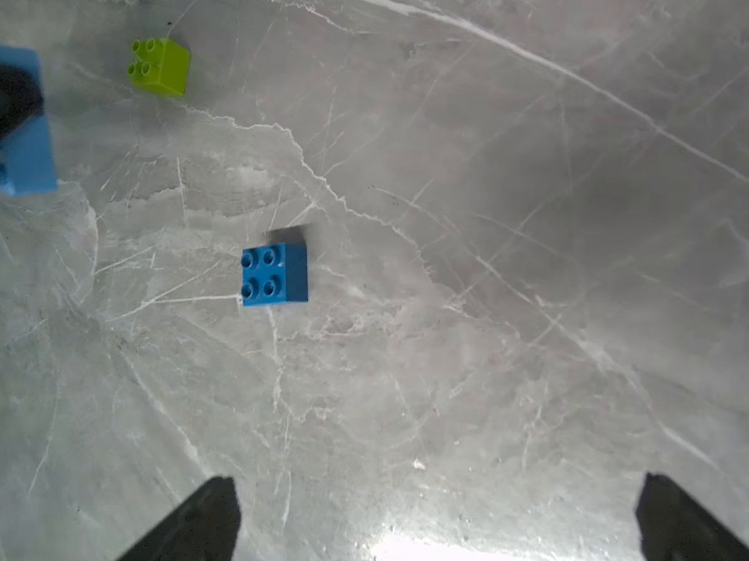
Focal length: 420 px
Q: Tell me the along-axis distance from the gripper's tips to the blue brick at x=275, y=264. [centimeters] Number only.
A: 14.7
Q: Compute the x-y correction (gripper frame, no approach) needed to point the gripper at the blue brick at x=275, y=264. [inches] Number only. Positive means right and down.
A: -3.4, 0.8
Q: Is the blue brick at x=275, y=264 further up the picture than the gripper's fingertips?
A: yes
